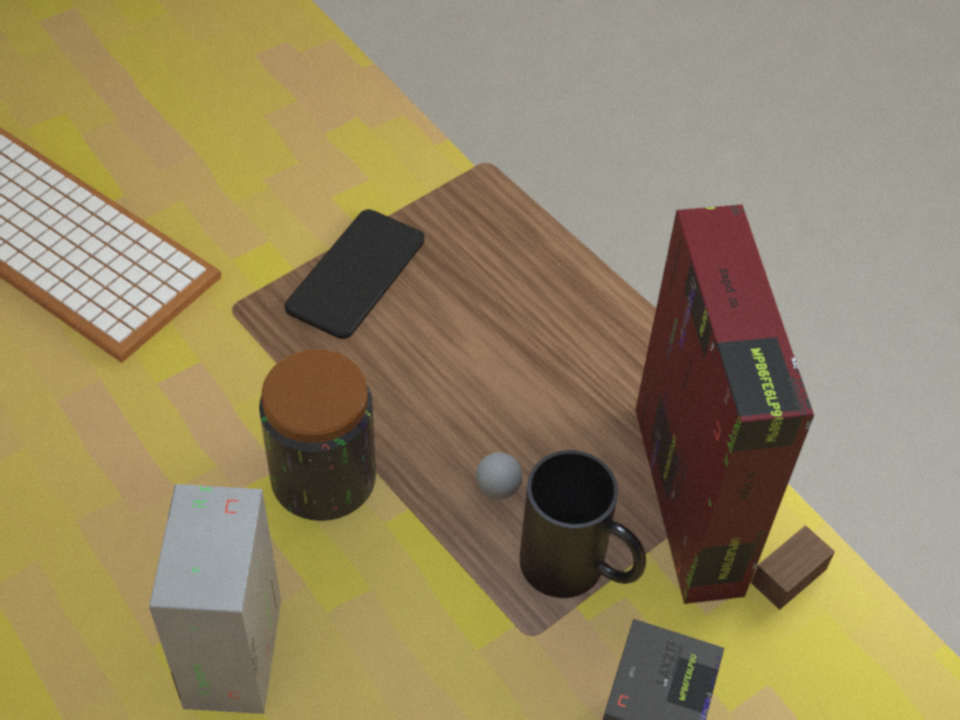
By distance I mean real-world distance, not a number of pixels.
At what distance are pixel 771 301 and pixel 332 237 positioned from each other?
51.9cm

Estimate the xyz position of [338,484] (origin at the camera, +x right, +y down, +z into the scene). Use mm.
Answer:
(-114, 100, 1151)

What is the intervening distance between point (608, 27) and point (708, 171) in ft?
1.233

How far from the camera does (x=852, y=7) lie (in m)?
2.563

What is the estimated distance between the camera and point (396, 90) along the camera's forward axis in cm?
151.7

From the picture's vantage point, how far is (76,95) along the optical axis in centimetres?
149.8

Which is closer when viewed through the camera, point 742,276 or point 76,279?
point 742,276

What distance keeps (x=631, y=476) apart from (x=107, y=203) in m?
0.575

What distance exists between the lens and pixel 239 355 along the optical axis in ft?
4.264

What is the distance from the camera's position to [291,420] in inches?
43.28

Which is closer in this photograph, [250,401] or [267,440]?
[267,440]

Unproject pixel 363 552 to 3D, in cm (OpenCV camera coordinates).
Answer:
(-9.6, 15.9, 118.1)

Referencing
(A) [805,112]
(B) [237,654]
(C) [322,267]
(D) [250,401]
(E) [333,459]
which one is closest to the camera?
(B) [237,654]

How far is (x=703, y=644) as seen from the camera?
3.269 ft

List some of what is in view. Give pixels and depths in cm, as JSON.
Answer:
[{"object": "block", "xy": [792, 567], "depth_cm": 115.0}]

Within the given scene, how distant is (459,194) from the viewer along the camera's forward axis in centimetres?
142.8

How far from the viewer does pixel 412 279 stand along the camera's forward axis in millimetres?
1359

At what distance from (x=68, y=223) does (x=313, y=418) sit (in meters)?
0.415
